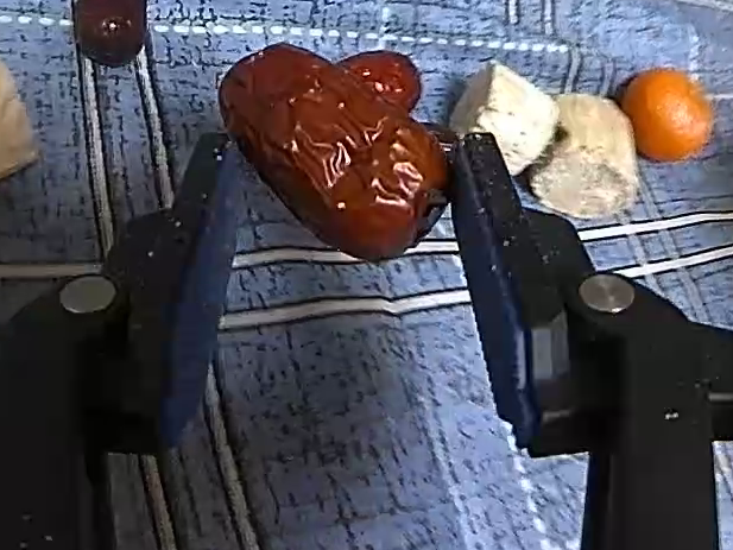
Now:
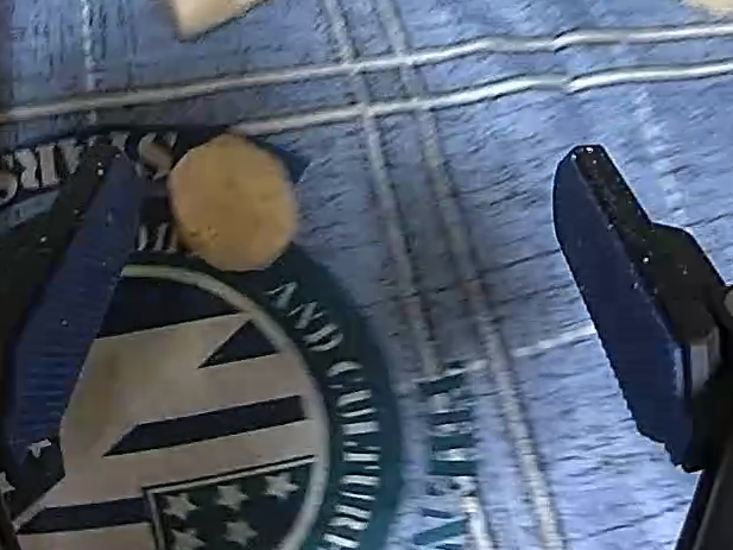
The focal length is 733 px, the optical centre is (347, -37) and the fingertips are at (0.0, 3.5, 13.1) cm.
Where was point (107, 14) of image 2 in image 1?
out of view
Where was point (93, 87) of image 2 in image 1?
out of view
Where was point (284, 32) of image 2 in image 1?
[39, 216]
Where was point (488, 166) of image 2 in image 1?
[279, 410]
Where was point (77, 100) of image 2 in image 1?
out of view
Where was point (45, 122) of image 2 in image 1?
out of view
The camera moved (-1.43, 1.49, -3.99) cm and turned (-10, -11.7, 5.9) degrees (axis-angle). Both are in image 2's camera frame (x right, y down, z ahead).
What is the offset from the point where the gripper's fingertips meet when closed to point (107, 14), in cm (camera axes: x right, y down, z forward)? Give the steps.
In image 1: out of view, so can't triangulate
Depth by eye ~ 19.4 cm
Right of the camera ~ -6.6 cm
Down from the camera ~ 1.4 cm
Offset = (right, down, depth) - fingertips = (-6.6, 1.4, 19.4) - (0.0, 3.5, 13.1) = (-6.6, -2.1, 6.3) cm
Would the fingertips close on that exact spot? no
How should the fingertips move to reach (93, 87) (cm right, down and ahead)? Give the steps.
In image 1: out of view, so can't triangulate
Depth by eye ~ 18.0 cm
Right of the camera ~ -6.6 cm
Down from the camera ~ 3.2 cm
Offset = (right, down, depth) - fingertips = (-6.6, 3.2, 18.0) - (0.0, 3.5, 13.1) = (-6.6, -0.3, 4.9) cm
Would the fingertips close on that exact spot? no
